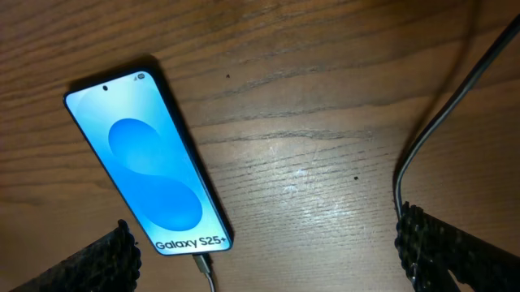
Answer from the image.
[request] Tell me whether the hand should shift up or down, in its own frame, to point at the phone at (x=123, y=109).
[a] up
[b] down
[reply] a
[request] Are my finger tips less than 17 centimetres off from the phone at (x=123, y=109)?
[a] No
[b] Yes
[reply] b
